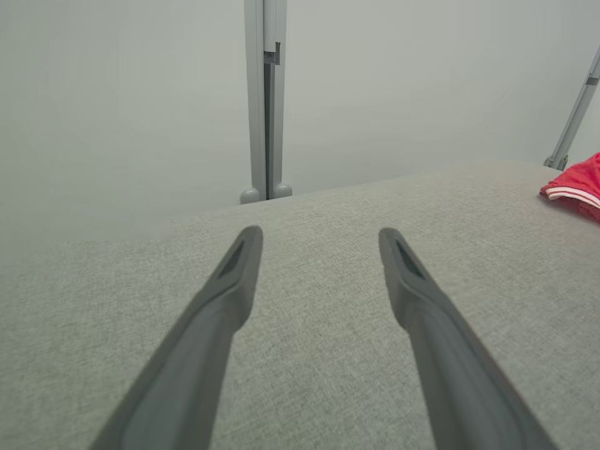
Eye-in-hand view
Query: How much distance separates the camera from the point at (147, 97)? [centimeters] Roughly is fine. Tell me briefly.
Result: I'd say 47 centimeters.
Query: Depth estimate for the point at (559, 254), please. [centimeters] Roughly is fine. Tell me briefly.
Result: The depth is 23 centimeters.
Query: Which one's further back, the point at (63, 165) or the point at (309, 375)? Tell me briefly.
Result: I think the point at (63, 165).
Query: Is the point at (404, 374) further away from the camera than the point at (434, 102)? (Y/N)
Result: N.
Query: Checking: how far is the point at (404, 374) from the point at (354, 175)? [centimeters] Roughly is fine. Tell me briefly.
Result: Just about 59 centimeters.
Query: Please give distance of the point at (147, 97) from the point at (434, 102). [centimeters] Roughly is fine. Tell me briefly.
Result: Around 60 centimeters.
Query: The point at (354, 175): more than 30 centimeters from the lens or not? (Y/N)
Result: Y.
